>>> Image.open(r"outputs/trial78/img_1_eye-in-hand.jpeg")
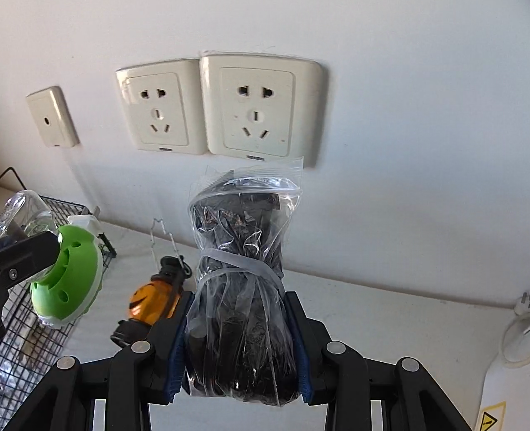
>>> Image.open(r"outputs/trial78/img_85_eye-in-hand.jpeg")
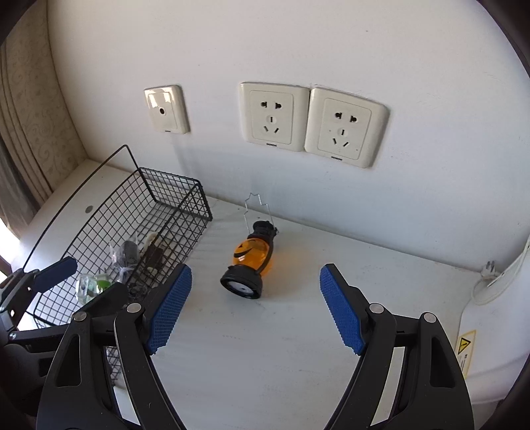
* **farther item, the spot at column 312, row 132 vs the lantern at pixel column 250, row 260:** lantern at pixel column 250, row 260
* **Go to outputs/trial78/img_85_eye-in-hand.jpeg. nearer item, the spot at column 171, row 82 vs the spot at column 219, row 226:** spot at column 171, row 82
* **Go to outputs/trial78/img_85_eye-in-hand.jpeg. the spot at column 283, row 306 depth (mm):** 256
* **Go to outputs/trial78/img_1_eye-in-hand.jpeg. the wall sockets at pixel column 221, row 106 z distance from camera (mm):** 175
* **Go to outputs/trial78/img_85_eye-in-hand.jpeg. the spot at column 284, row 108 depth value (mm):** 208
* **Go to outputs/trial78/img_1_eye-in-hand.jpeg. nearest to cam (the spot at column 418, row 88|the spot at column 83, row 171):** spot at column 418, row 88
